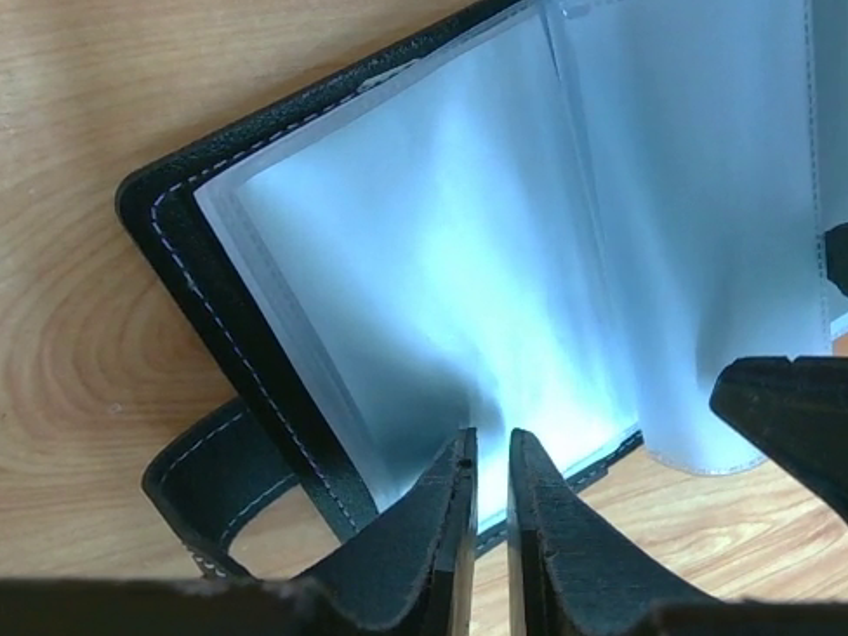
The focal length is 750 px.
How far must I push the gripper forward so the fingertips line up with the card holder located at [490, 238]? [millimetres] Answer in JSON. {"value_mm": 17}
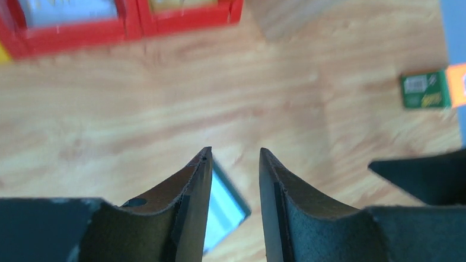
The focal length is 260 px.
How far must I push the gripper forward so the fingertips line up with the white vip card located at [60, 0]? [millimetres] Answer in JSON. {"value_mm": 190}
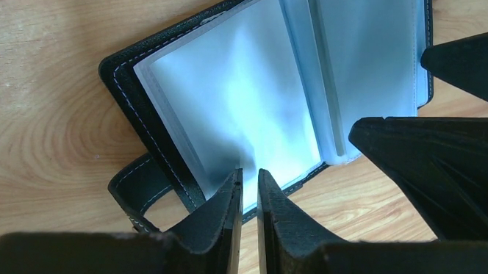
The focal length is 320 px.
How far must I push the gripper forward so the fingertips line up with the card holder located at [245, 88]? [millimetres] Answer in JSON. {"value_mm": 16}
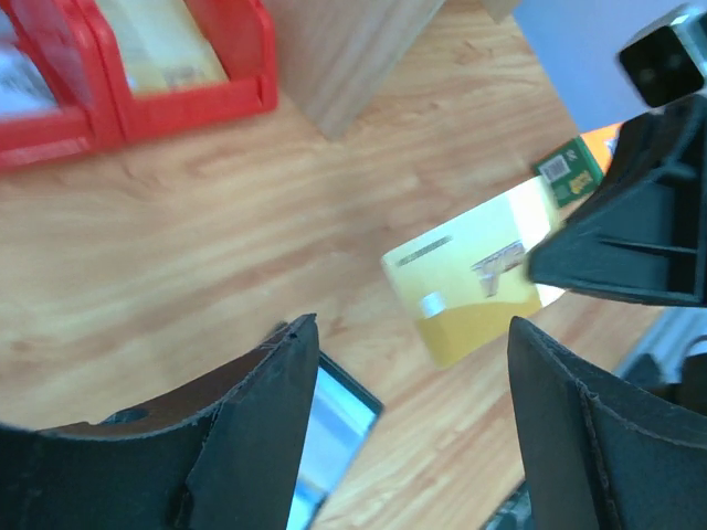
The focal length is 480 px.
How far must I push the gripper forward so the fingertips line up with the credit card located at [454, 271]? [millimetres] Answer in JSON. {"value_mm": 45}
